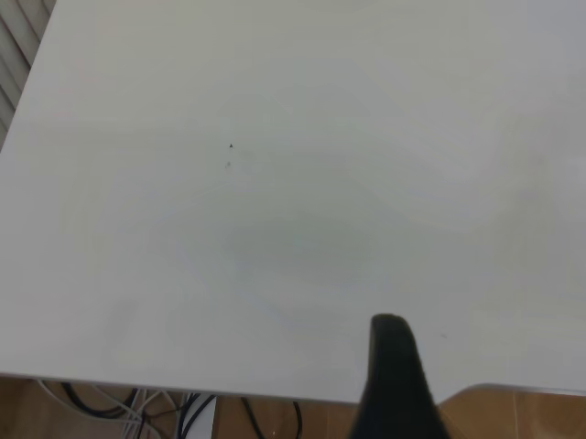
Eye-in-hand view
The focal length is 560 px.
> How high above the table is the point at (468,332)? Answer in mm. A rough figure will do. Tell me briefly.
Its height is 0 mm.
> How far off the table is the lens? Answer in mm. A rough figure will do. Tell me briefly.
The camera is at 476 mm.
